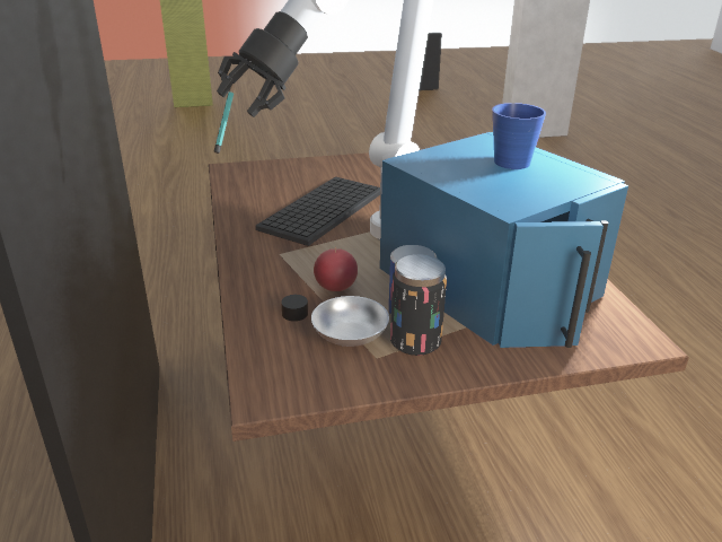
the surface at (509, 313) z-depth = 39.5 inches
the cap @ (295, 307) depth (from camera) = 42.9 inches
the jar @ (417, 304) distance from viewpoint = 38.1 inches
proximity winner the keyboard @ (319, 210) vs the cup @ (516, 133) = The cup
the cap @ (295, 307)–the surface at (261, 177) distance = 24.0 inches
camera-to-surface at (569, 167) distance = 44.2 inches
the surface at (659, 454) depth (from camera) = 66.3 inches
